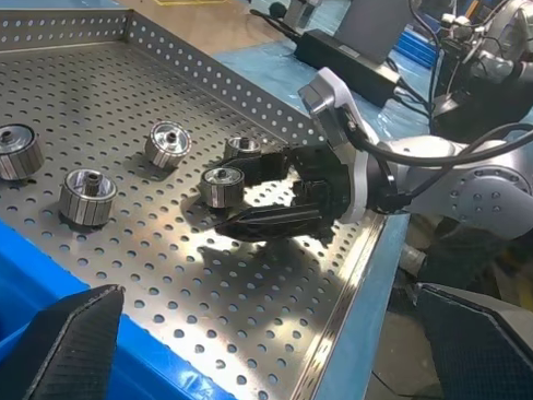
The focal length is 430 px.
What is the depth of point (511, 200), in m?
0.300
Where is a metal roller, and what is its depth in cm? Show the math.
Position in the image: (11, 146)
Edges: (2, 126), (25, 178)
Size in the image = √((25 - 2)² + (178 - 126)²) = 57 px
Physical size ≈ 3.8 cm
Depth = focal length · physical size / size in the image = 430 · 3.8 / 57 = 28.7 cm
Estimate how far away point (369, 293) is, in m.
0.354
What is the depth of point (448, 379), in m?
0.087
